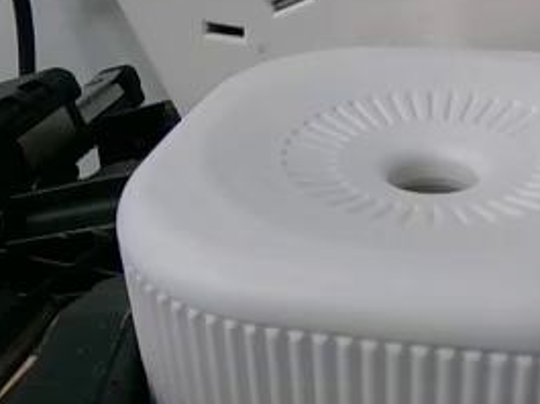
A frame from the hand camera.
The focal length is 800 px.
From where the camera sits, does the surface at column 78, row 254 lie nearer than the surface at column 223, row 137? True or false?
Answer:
false
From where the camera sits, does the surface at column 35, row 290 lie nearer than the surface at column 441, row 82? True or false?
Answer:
false
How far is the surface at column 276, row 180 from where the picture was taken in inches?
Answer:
~2.9 inches
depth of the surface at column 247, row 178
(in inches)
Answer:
~2.9 inches
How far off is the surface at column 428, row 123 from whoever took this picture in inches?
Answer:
~3.3 inches
